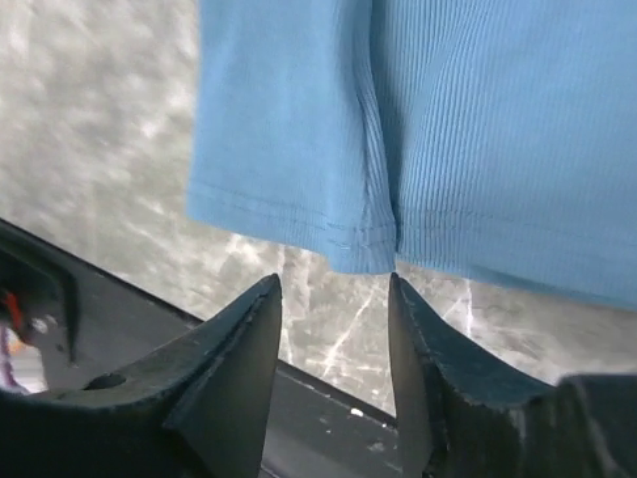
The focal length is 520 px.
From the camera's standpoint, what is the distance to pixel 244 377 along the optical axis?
10.3cm

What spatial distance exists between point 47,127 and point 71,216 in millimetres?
54

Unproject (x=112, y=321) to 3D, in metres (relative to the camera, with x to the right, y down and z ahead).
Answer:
(-0.127, 0.051, 0.326)

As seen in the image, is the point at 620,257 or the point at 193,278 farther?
the point at 193,278

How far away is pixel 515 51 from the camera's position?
14.5 centimetres

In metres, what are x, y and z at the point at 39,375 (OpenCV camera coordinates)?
(-0.211, 0.103, 0.404)

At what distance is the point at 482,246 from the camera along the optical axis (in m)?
0.169

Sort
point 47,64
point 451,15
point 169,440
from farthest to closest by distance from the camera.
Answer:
point 47,64
point 451,15
point 169,440

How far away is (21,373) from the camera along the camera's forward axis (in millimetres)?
429

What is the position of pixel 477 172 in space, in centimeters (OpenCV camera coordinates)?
(5.1, -2.2, 16.3)

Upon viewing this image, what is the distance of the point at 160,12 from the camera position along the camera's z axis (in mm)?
228

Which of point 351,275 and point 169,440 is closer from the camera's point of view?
point 169,440

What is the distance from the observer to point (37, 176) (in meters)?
0.335

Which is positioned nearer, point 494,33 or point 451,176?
point 494,33

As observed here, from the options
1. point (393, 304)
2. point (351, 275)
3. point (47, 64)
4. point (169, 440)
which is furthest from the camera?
point (47, 64)

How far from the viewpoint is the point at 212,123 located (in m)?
0.228

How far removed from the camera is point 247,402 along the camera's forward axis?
105mm

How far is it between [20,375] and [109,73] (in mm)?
291

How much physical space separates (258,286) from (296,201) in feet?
0.257

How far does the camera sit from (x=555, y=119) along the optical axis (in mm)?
145

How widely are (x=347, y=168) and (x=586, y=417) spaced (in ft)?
0.534

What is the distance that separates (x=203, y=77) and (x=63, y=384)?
0.897 feet

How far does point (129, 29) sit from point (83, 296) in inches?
6.96
